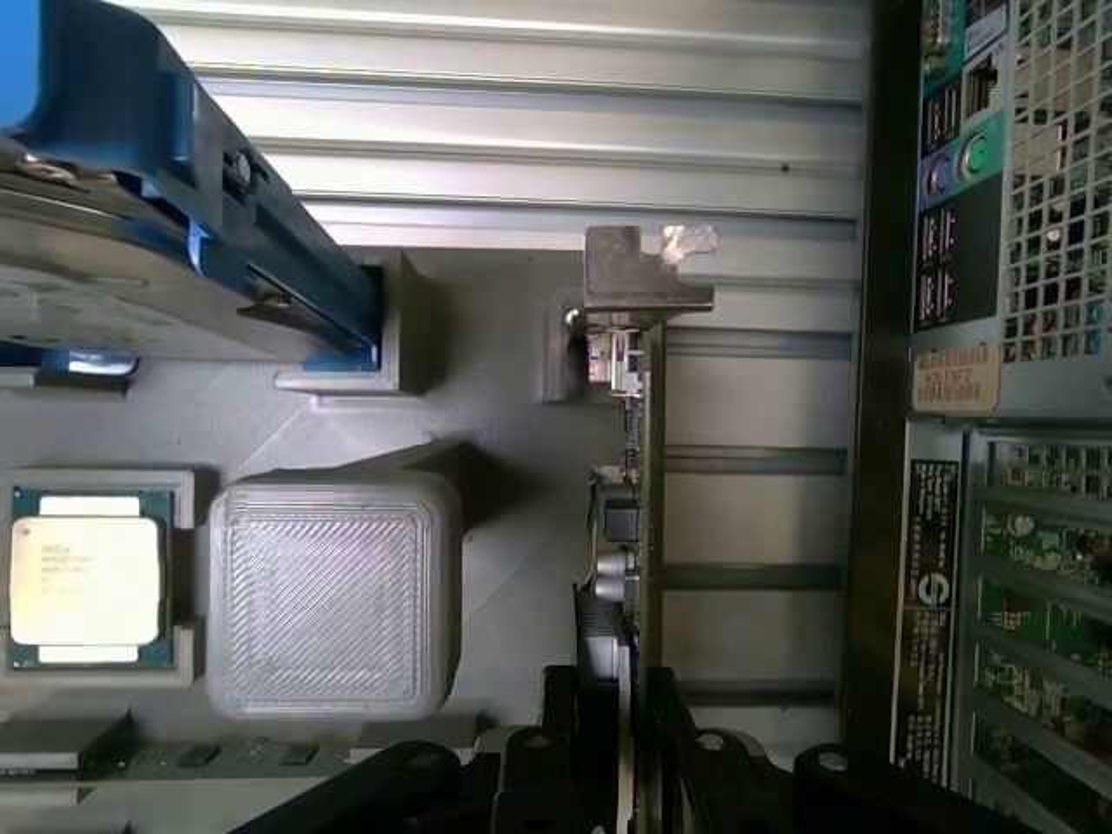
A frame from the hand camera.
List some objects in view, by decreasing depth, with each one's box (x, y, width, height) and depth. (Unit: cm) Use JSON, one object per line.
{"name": "CPU processor", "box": [9, 488, 165, 183], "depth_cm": 19.9}
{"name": "blue hard drive caddy", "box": [0, 0, 382, 374], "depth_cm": 8.2}

